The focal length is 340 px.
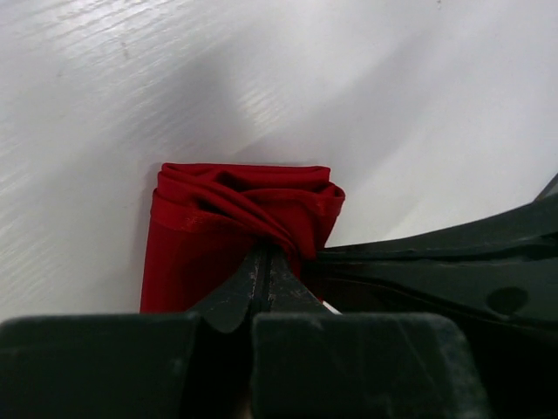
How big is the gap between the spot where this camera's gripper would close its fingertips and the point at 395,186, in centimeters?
10.4

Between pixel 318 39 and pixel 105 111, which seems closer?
pixel 105 111

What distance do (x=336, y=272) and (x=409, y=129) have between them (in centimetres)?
12.2

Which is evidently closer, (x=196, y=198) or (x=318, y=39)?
(x=196, y=198)

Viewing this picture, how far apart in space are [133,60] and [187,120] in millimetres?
26

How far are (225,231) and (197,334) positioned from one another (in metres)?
0.087

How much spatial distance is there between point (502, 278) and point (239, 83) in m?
0.110

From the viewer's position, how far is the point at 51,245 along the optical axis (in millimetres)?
114

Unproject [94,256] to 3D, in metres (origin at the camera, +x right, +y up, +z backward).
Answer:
(-0.068, -0.015, -0.123)

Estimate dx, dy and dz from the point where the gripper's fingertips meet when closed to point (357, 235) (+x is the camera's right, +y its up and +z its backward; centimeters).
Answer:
(5.2, 0.4, -5.5)

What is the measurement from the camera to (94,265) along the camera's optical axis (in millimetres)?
124

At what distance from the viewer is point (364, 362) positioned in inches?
1.21

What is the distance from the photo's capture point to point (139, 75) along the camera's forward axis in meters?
0.113

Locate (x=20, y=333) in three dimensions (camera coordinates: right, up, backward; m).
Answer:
(-0.025, -0.012, -0.033)

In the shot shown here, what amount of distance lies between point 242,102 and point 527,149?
30.1 centimetres

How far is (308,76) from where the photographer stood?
0.493 ft

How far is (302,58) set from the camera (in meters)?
0.146

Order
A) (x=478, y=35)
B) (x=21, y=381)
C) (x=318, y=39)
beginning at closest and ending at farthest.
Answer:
(x=21, y=381) < (x=318, y=39) < (x=478, y=35)

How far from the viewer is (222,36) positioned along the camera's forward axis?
124mm

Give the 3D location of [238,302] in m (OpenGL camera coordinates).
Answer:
(-0.011, -0.022, -0.085)

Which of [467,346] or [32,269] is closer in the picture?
[467,346]

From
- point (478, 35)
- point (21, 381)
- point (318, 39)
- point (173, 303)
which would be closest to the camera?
point (21, 381)

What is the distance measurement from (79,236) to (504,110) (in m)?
0.296

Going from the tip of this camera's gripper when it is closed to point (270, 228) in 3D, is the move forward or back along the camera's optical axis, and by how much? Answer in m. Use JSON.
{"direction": "back", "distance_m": 0.023}

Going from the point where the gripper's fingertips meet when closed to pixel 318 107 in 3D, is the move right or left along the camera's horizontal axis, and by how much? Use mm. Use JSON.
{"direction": "right", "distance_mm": 23}

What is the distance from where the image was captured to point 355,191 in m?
0.191

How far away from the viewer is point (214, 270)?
128 mm
